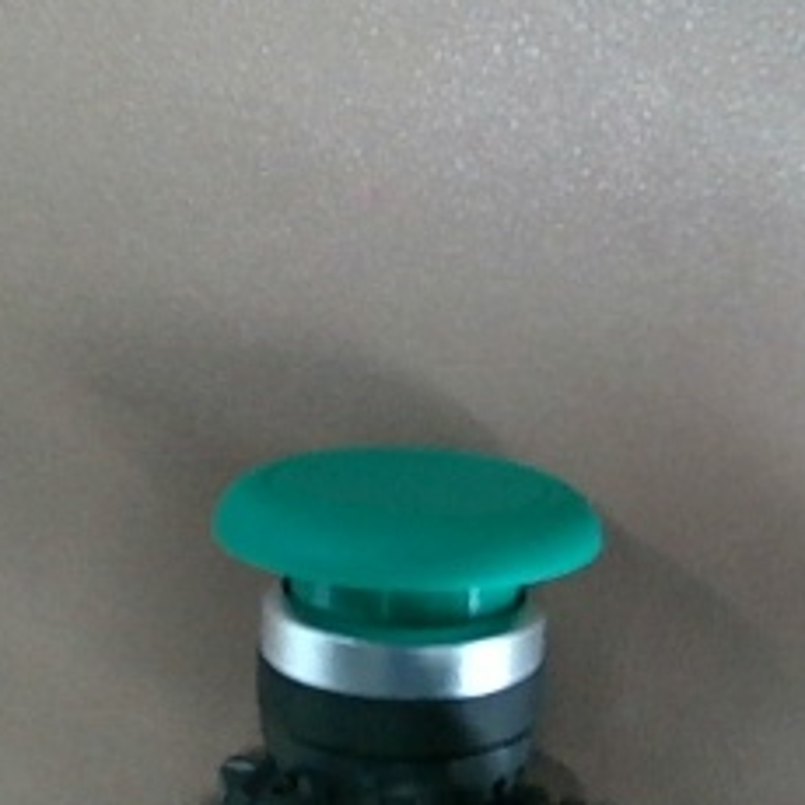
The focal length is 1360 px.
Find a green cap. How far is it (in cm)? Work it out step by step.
Position in the image: (390, 544)
Endpoints: (222, 542), (600, 542)
Apparent size = 600 - 222 = 378 px
Real size ≈ 3.8 cm
Depth = focal length × real size / apparent size = 1360 × 3.8 / 378 = 13.7 cm
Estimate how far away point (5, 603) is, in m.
0.165
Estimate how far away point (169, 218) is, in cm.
15.7
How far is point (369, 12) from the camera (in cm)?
15.2
